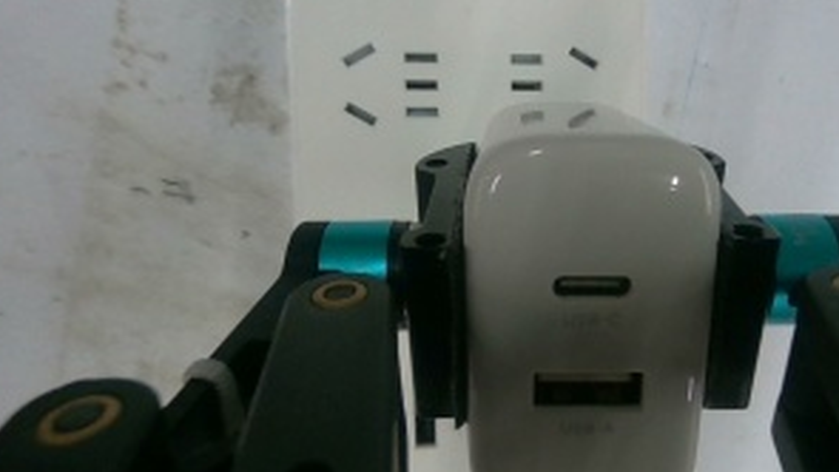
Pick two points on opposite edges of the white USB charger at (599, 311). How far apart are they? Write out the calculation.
Physical size ~ 3.3 cm
Opposite edges: (470, 311), (709, 311)
Apparent size = 709 - 470 = 239 px
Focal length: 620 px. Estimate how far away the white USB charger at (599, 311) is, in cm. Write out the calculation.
Depth = focal length * physical size / apparent size = 620 * 3.3 / 239 = 8.6 cm
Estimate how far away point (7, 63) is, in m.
0.159
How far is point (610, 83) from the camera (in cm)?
15.3
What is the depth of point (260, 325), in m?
0.081
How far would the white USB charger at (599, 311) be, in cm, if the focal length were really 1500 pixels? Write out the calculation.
Depth = focal length * physical size / apparent size = 1500 * 3.3 / 239 = 20.7 cm
